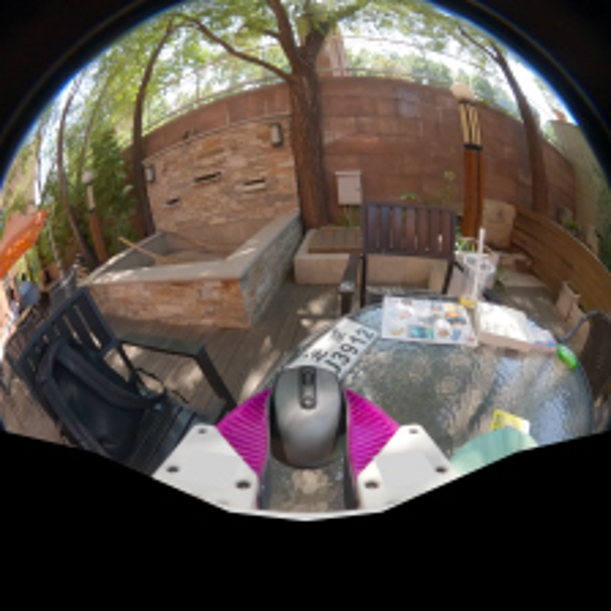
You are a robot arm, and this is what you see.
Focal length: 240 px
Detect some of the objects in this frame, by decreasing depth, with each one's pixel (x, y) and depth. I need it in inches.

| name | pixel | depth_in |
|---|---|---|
| white box | [350, 192] | 110.8 |
| brown wooden chair | [388, 227] | 41.6 |
| sticker sheet | [405, 317] | 18.9 |
| clear cup with straw | [470, 295] | 18.7 |

